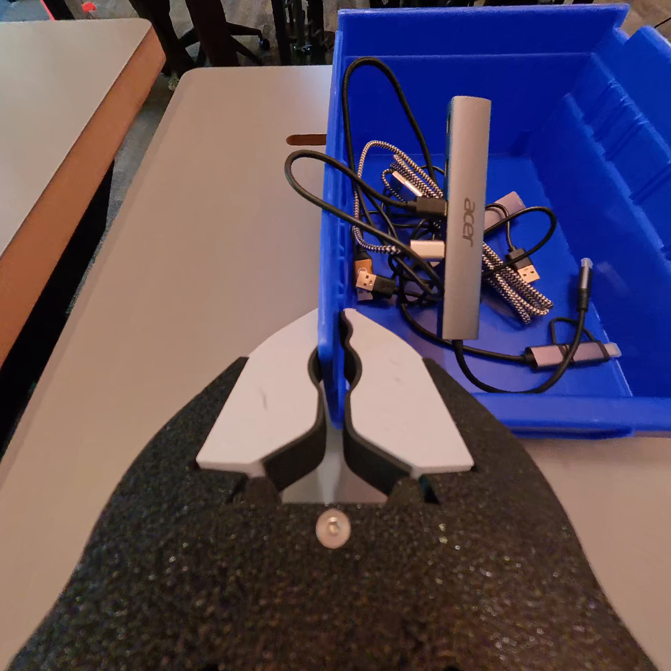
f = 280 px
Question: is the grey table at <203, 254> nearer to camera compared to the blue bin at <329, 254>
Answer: no

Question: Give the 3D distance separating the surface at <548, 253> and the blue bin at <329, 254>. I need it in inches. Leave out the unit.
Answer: 8.5

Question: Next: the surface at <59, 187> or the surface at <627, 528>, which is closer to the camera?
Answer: surface at <627, 528>

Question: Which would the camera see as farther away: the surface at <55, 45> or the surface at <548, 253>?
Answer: surface at <55, 45>

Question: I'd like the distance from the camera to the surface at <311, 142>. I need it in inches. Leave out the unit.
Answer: 12.3

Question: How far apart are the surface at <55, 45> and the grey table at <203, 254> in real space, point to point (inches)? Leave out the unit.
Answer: 13.1

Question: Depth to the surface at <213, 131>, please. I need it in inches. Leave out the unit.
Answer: 12.7

